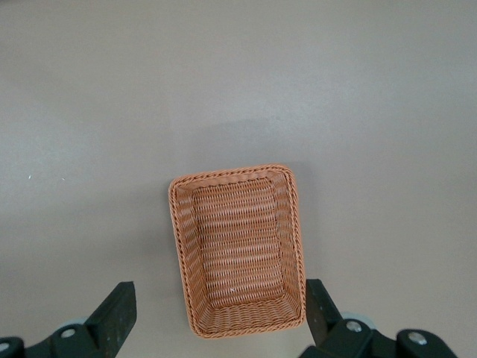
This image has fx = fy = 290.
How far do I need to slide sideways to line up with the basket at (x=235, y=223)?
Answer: right by 0.006 m
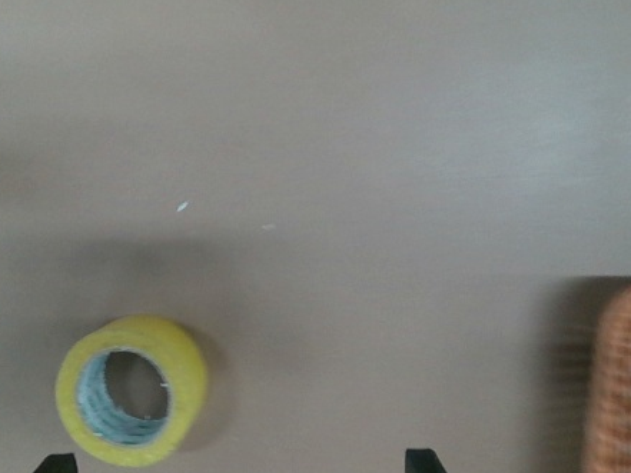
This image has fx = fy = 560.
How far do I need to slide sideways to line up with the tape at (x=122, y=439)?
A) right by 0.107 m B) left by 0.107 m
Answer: B
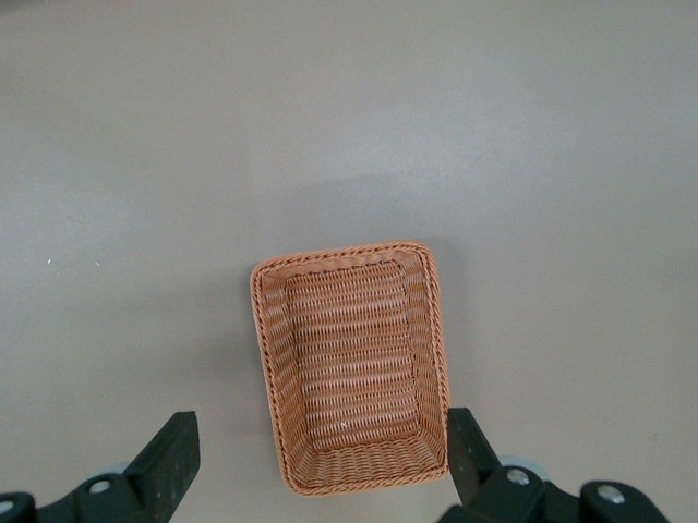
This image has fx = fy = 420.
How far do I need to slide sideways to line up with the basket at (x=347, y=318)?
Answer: right by 0.009 m
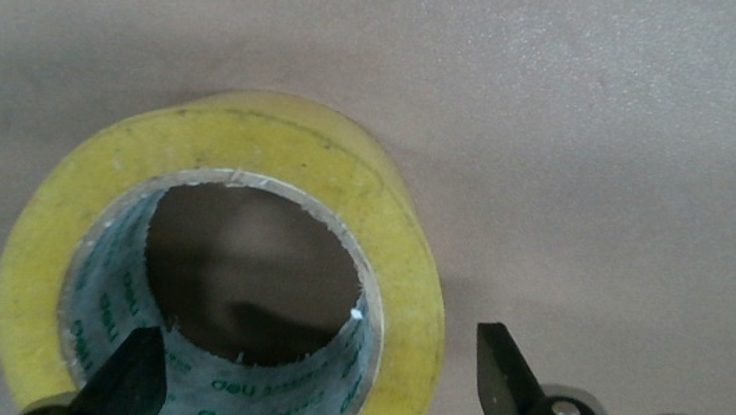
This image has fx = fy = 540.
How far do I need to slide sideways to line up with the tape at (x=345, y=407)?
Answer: right by 0.008 m
